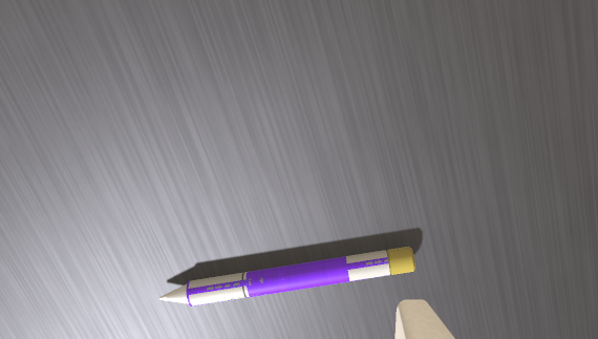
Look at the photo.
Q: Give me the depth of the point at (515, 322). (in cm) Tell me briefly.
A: About 24.0 centimeters from the camera.
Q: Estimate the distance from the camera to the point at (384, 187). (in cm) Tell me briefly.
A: Around 21.2 centimeters.
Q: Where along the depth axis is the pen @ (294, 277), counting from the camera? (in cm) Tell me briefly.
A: Maybe 21.9 centimeters.
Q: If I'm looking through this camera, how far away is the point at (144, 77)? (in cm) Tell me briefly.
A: Roughly 19.4 centimeters.
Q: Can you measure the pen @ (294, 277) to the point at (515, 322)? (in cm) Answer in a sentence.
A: I get 11.2 centimeters.
